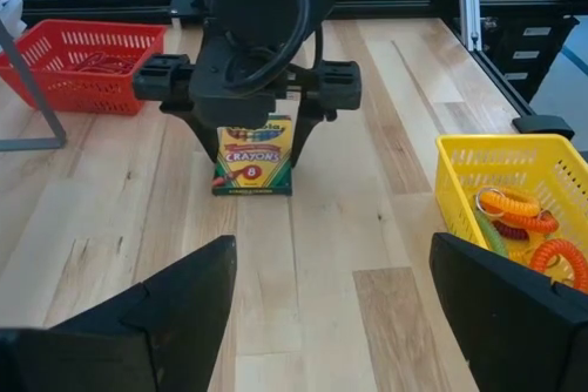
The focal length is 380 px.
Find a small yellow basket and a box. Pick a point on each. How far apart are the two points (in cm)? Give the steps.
Small yellow basket: pixel (534, 163), depth ≈ 32.8 cm
Box: pixel (252, 164), depth ≈ 35.5 cm
Difference in the image plane ≈ 24.8 cm
Depth difference = 35.5 − 32.8 = 2.7 cm
Straight-line distance = √(difference in the image plane² + depth difference²) = √(24.8² + 2.7²) = 24.9 cm
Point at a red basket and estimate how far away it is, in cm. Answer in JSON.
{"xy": [58, 45], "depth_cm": 46.0}
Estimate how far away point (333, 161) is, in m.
0.373
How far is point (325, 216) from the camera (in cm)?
32.6
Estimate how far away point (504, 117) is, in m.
0.430
